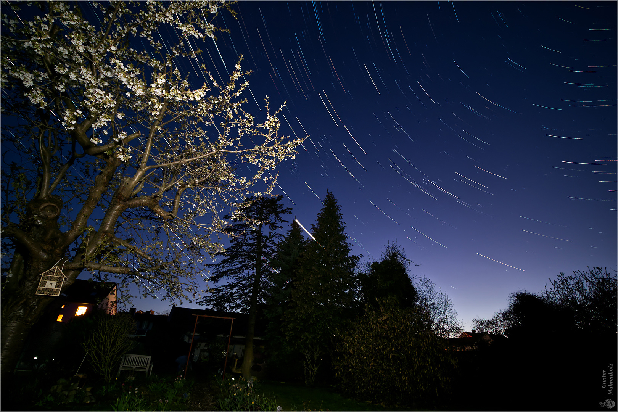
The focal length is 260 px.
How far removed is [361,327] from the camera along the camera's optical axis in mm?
12359

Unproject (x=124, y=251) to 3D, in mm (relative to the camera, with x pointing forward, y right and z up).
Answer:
(6531, -4713, -1153)

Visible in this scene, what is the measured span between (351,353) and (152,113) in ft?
40.9

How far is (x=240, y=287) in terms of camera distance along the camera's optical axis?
71.7ft

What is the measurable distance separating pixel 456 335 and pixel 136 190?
3072cm

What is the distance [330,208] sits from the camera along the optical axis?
22641 millimetres

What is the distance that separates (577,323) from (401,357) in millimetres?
12778

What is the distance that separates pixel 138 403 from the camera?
7.17 metres

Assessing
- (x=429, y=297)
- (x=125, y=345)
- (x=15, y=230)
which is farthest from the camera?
(x=429, y=297)

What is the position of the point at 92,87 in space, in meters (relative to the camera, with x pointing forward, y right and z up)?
(5.83, -4.92, 2.69)

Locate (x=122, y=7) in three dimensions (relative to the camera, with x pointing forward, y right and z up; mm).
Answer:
(6414, -4666, 4982)

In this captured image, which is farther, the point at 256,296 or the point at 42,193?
the point at 256,296

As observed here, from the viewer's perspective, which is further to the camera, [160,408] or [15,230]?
[160,408]

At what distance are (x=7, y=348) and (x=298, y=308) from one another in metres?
14.9

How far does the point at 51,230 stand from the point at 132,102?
3.63 m

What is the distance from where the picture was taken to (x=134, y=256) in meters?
6.82

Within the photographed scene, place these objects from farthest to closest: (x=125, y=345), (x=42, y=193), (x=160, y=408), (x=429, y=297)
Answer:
(x=429, y=297), (x=125, y=345), (x=160, y=408), (x=42, y=193)

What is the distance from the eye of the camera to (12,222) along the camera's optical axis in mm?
5379

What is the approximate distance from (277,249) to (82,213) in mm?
18063

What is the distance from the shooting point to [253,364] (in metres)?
23.4

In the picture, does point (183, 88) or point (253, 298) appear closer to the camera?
point (183, 88)

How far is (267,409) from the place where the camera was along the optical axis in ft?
26.9

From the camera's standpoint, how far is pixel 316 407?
382 inches
